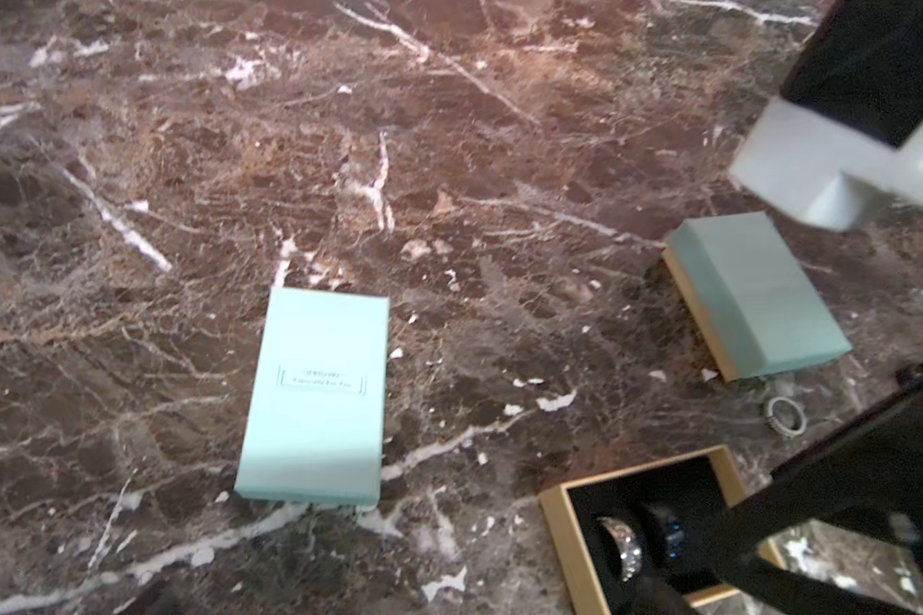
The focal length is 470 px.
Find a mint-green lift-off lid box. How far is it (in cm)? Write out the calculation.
Location: (319, 389)
Edges: (306, 502), (322, 291)
Apparent span = sqrt((322 - 306)^2 + (502 - 291)^2) = 212 px
True span ≈ 8.0 cm
Depth = focal length * true span / apparent span = 470 * 8.0 / 212 = 17.7 cm
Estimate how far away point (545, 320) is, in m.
0.243
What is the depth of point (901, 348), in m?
0.266
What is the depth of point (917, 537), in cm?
9.0
